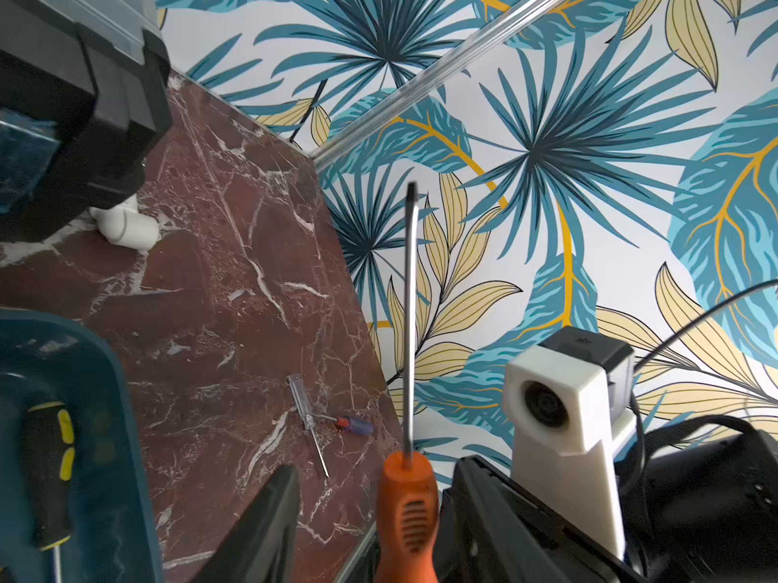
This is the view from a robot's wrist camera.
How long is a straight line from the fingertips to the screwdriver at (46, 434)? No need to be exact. 25 centimeters.
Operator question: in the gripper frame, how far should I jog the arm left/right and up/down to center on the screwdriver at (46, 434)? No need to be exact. Left by 22 centimeters, then down by 9 centimeters.
